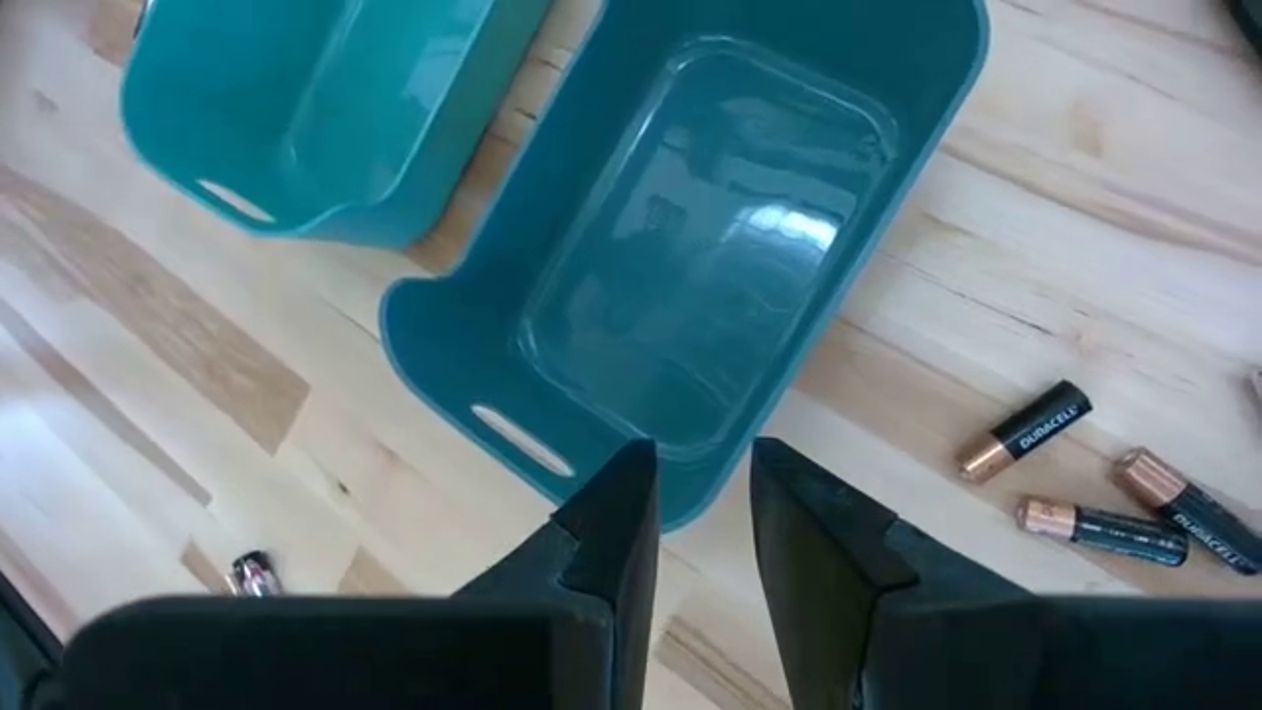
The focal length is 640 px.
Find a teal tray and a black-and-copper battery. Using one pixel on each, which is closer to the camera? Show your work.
Teal tray: pixel (308, 105), depth ≈ 35.6 cm
Black-and-copper battery: pixel (1128, 535), depth ≈ 21.5 cm
Compare the depths: 21.5 < 35.6
Answer: black-and-copper battery
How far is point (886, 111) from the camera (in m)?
0.26
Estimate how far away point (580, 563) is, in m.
0.06
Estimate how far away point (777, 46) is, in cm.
26.9
